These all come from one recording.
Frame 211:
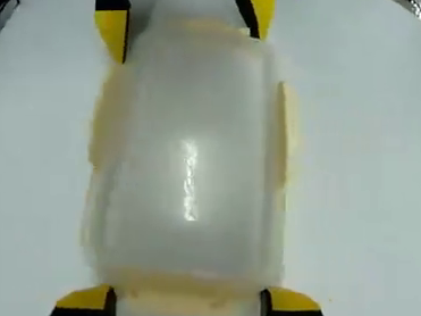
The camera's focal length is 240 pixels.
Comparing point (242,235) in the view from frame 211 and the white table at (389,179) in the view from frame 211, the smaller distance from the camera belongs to point (242,235) in the view from frame 211.
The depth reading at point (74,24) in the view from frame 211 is 17.4 centimetres.
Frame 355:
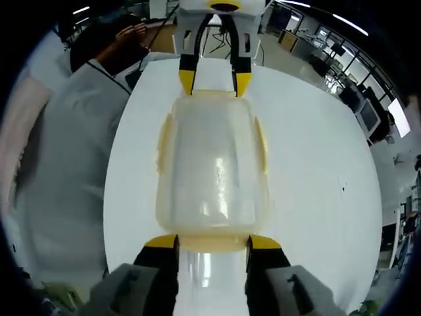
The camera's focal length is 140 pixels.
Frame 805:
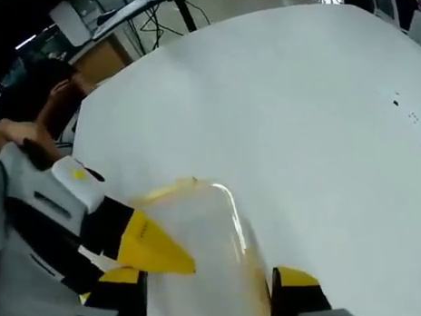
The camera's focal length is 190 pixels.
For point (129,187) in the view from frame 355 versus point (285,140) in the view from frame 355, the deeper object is point (285,140) in the view from frame 355.
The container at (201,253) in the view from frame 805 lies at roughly 17.9 centimetres from the camera.
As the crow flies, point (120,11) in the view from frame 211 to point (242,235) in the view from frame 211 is 15.5 centimetres.
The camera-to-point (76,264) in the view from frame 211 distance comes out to 11.3 centimetres.
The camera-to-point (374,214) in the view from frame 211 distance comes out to 14.2 centimetres.
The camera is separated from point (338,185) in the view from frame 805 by 17.2 centimetres.
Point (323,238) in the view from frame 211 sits 13.3 centimetres from the camera.
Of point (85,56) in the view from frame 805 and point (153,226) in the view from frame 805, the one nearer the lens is point (153,226) in the view from frame 805.
